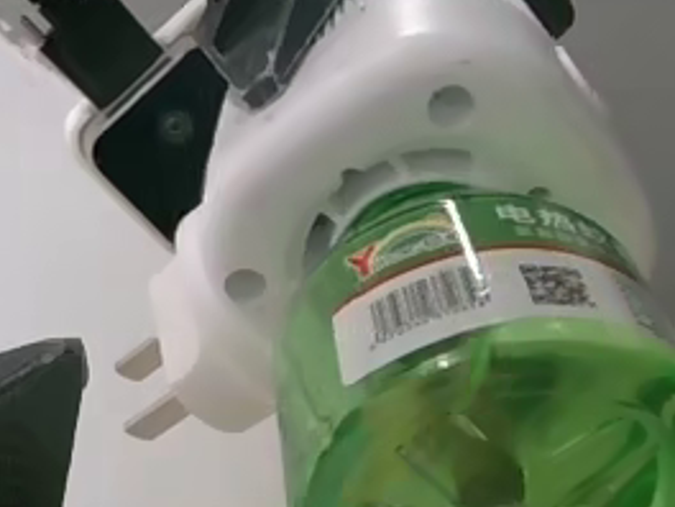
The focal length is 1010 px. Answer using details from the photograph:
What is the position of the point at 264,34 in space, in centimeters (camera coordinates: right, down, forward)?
(-1.1, -3.1, 14.7)

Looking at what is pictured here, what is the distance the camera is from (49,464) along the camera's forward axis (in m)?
0.090

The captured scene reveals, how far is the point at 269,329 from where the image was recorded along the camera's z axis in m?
0.137

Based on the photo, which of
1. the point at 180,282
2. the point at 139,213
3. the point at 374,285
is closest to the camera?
the point at 374,285

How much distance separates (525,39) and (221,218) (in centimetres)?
4.5

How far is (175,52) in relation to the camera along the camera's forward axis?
21.5 centimetres

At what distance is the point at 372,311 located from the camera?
101 millimetres

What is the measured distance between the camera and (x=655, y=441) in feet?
0.325

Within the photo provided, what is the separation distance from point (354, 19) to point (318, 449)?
6.3 cm

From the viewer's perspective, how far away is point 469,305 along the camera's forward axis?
94 mm

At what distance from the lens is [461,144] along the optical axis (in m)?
0.127

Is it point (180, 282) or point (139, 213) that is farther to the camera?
point (139, 213)

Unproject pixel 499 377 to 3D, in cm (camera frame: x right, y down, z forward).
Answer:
(1.5, 1.1, 9.2)

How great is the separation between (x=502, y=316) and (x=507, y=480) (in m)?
0.018

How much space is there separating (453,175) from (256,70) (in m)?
0.034

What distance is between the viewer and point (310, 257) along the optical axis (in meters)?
0.135

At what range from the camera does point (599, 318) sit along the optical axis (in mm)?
95

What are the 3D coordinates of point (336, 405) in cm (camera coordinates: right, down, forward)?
(0.0, 1.4, 9.5)

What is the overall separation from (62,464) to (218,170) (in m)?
0.056

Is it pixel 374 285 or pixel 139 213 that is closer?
pixel 374 285

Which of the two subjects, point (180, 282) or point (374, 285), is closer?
point (374, 285)

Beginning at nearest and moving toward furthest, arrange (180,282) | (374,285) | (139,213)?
(374,285)
(180,282)
(139,213)
